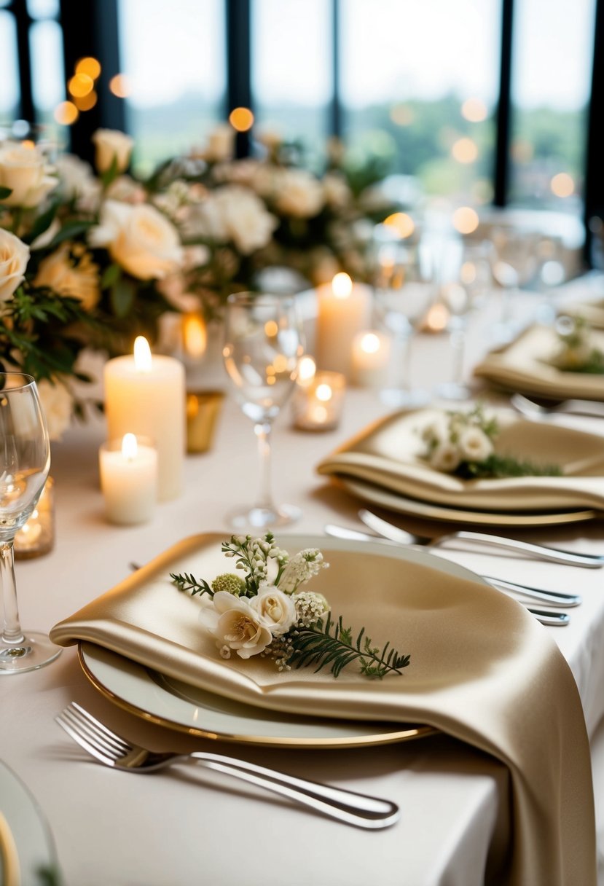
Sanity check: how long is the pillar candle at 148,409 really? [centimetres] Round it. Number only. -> 13
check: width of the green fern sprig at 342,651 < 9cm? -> Yes.
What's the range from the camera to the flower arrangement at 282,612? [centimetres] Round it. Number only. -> 90
